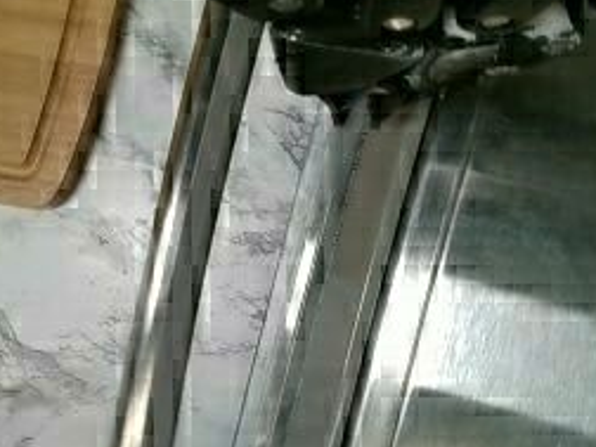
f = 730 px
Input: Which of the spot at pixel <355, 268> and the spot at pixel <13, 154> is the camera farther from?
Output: the spot at pixel <13, 154>
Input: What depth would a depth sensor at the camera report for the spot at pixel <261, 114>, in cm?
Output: about 40.5 cm
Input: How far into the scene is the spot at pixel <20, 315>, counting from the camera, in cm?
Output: about 41.2 cm
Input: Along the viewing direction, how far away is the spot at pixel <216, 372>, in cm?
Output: about 41.0 cm
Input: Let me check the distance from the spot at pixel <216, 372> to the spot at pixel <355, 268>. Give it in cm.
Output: about 23.2 cm
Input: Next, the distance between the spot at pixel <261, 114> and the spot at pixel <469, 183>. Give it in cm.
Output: about 22.6 cm
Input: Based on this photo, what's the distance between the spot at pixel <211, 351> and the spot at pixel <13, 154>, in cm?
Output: about 15.5 cm
